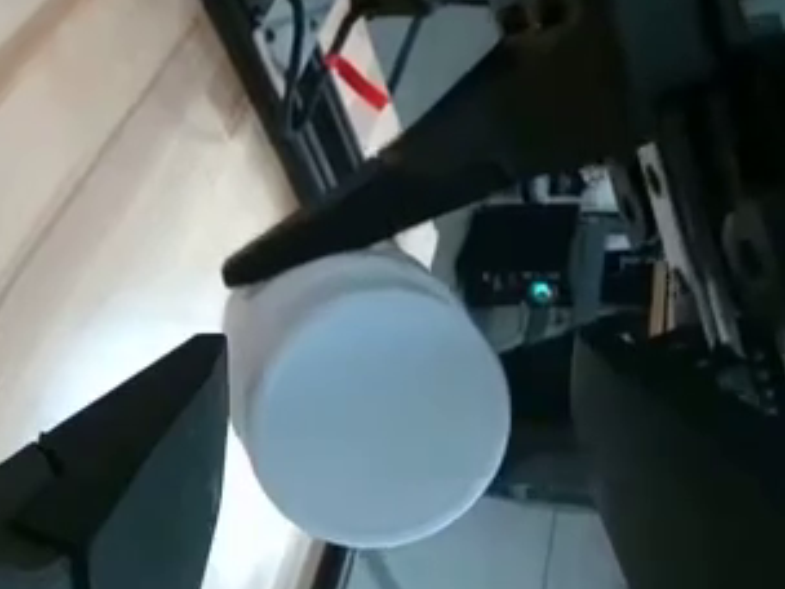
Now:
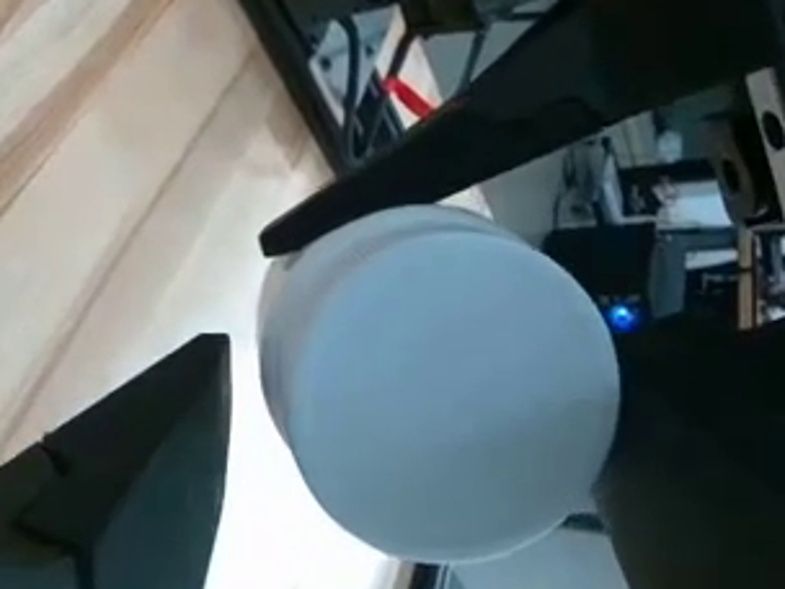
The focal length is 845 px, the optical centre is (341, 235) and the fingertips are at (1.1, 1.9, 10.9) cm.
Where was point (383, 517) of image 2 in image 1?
[323, 511]
